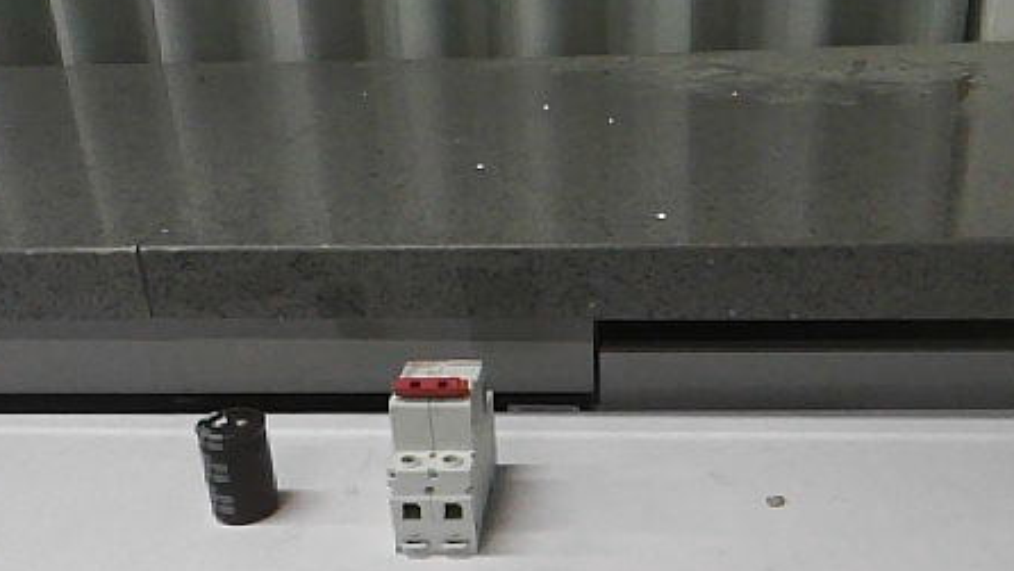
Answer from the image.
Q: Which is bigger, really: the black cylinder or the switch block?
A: the switch block
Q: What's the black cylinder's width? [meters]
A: approx. 0.030 m
